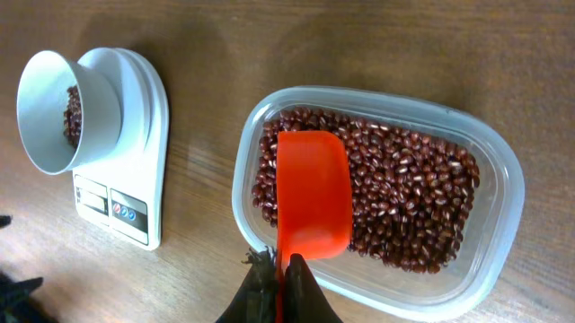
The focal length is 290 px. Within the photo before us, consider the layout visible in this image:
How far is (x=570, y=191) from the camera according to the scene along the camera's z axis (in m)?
0.18

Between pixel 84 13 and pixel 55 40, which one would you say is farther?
pixel 55 40

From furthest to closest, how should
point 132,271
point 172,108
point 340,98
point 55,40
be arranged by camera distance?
point 55,40
point 132,271
point 172,108
point 340,98

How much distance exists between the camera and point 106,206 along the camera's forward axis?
14.35 inches

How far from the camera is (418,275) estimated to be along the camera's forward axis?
19.2cm

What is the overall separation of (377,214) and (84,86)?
10.99 inches

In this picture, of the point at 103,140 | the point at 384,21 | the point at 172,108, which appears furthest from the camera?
the point at 172,108

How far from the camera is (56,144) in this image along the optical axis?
1.079ft

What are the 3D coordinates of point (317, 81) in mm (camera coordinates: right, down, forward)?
(28, -69, 251)

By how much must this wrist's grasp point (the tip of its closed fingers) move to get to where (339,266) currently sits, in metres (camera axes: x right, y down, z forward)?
(0.036, 0.036, 0.100)

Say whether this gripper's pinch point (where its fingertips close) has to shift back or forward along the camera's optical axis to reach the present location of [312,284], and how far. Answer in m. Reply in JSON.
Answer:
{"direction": "back", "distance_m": 0.024}

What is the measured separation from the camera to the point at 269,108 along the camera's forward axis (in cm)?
19.0

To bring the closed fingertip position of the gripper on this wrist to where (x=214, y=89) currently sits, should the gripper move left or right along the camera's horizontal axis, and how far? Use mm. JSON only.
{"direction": "left", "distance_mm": 72}

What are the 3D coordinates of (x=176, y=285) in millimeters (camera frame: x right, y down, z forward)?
(-129, 148, 344)

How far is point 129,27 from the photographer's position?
1.149 feet

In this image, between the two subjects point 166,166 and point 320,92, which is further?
point 166,166

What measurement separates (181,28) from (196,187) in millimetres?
175

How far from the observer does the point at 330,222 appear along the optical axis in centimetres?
10.1

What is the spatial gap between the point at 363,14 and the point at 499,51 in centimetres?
10.0

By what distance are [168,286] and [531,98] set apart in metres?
0.39

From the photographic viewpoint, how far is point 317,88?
0.18 meters

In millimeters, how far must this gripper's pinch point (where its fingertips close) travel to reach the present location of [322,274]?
99

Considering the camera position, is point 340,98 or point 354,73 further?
point 354,73

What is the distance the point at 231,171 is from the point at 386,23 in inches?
7.55

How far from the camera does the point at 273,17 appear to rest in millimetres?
265

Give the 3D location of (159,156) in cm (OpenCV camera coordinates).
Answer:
(-13.6, -0.5, 31.6)

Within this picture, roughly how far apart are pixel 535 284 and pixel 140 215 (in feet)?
1.19
